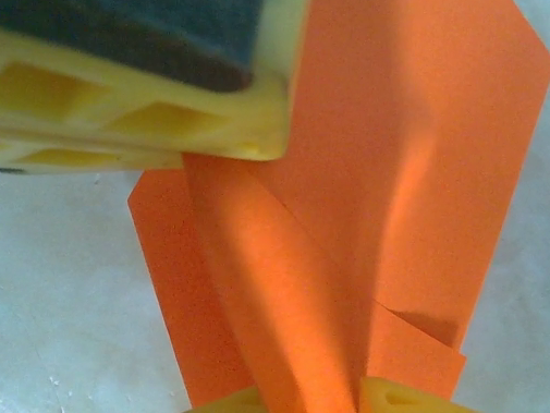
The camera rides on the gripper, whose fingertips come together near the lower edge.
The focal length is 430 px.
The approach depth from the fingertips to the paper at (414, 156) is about 5.5cm.
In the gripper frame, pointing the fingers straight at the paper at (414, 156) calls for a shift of 2.5cm right and 3.9cm up.
